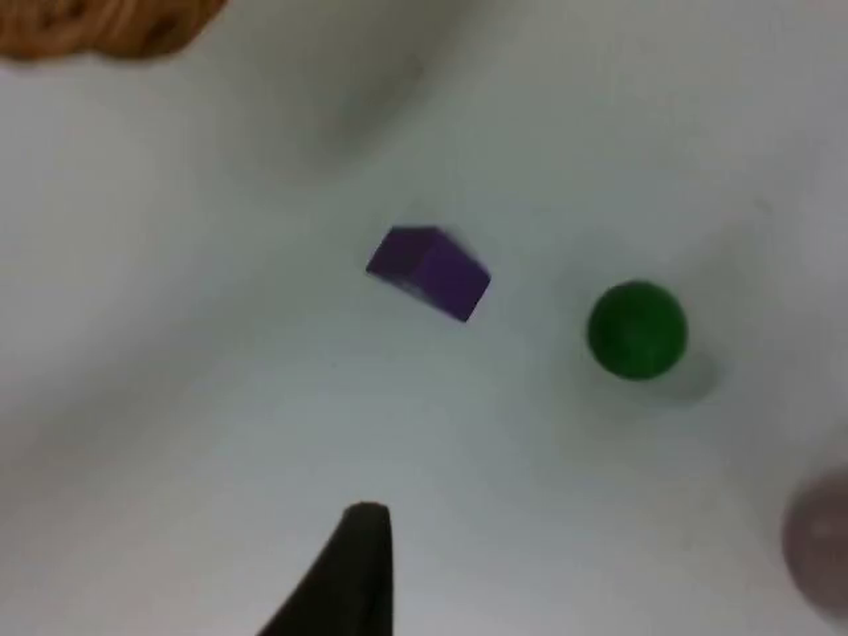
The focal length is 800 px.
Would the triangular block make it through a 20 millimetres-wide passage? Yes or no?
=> no
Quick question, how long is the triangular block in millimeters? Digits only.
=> 57
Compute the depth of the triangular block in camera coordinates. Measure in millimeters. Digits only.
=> 373
